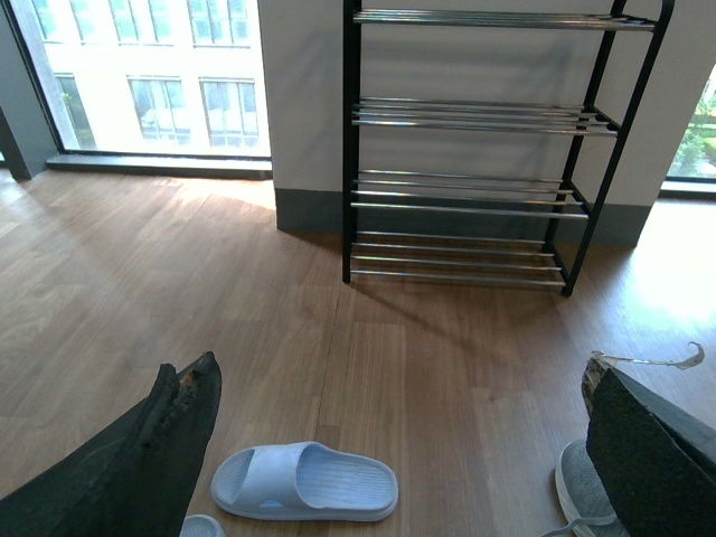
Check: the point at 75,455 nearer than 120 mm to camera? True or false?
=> True.
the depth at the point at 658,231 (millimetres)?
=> 1303 mm.
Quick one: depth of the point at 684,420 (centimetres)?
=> 7.6 cm.
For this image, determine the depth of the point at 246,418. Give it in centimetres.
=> 69.7 cm.
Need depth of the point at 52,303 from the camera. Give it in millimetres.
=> 918 mm.
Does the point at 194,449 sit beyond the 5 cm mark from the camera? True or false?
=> True.
